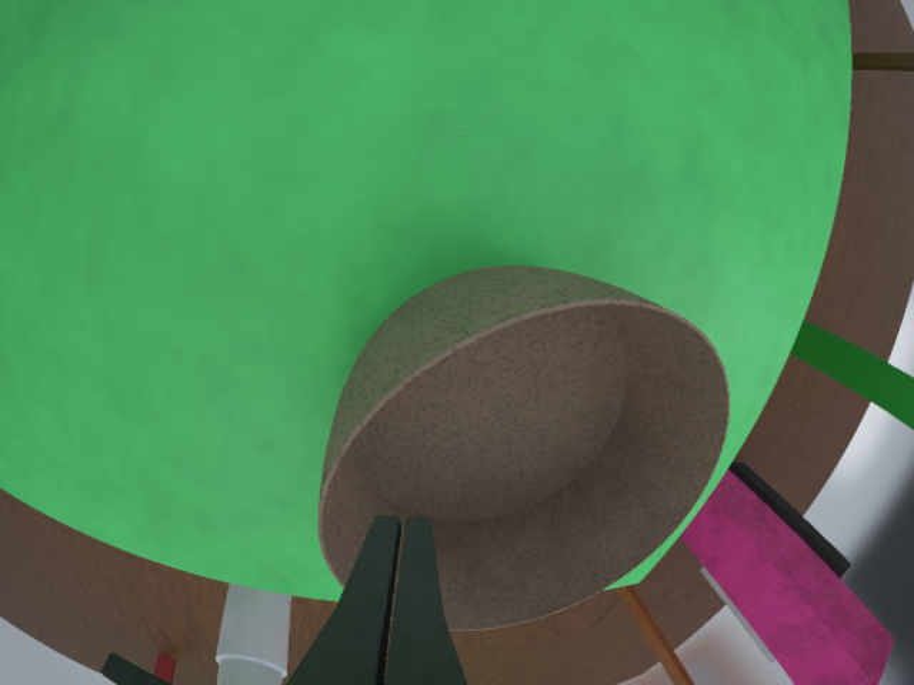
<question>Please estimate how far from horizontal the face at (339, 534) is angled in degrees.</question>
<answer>89</answer>
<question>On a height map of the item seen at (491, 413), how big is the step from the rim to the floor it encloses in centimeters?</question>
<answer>9</answer>
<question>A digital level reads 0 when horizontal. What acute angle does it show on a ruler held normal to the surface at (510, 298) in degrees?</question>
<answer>1</answer>
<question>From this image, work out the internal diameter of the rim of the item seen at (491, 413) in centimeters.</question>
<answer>19</answer>
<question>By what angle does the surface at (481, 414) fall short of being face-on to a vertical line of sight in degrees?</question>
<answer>0</answer>
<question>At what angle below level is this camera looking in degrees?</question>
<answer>65</answer>
